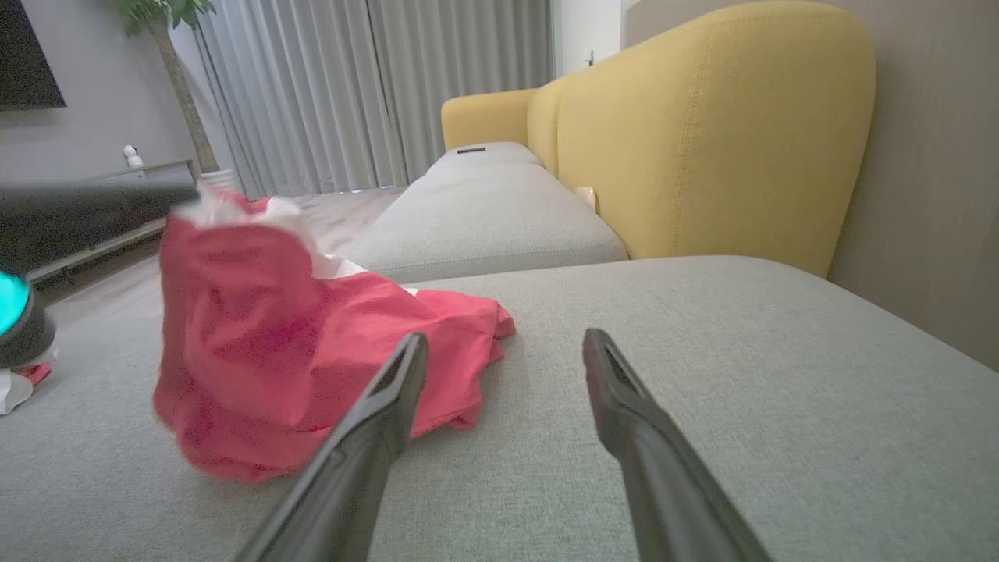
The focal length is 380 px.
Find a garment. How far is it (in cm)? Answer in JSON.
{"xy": [286, 322], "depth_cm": 21.2}
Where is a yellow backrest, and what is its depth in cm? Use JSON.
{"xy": [716, 119], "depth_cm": 53.0}
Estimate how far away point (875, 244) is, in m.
0.573
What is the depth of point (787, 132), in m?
0.531
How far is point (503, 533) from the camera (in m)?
0.190
